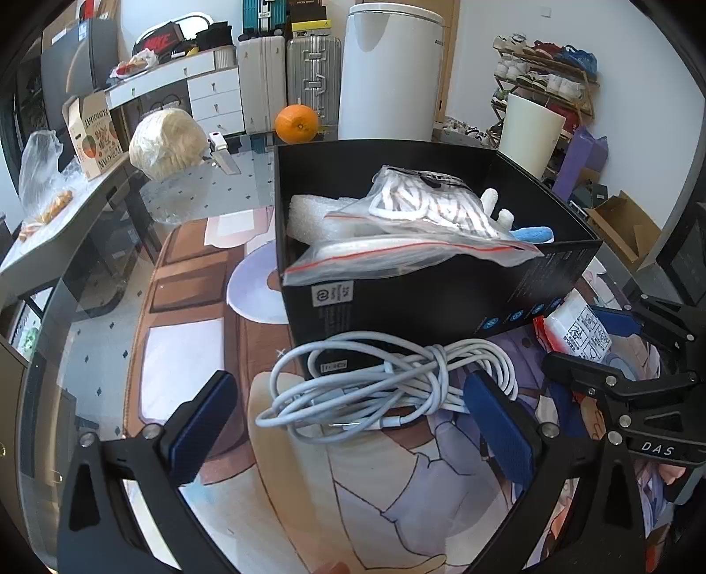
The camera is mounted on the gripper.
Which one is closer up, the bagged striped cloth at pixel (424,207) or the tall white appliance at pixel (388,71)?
bagged striped cloth

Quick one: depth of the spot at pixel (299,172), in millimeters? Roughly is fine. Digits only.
156

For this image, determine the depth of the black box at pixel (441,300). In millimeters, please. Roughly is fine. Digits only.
99

